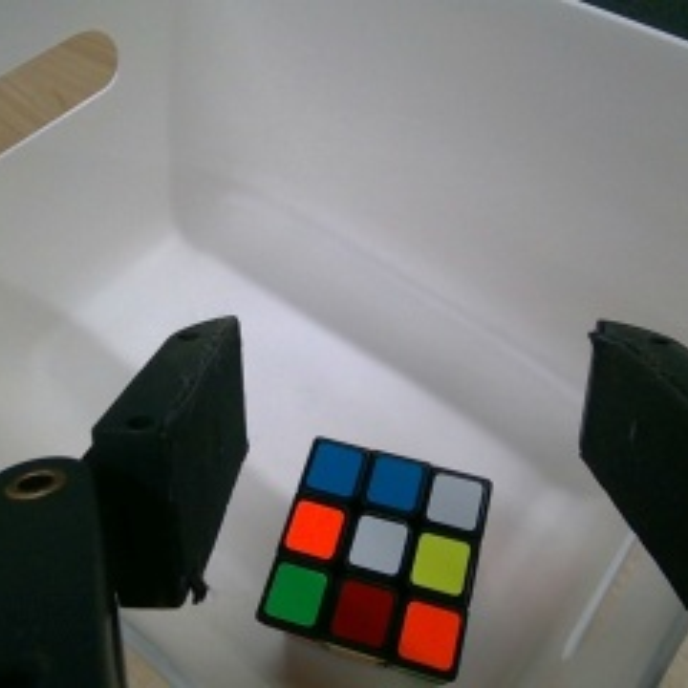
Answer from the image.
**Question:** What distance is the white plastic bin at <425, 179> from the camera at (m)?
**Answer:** 0.254

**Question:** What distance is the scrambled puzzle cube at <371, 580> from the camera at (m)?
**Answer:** 0.175

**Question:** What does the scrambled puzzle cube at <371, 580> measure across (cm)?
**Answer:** 5.5

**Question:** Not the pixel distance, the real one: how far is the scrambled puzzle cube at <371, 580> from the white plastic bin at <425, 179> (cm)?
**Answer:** 15.7

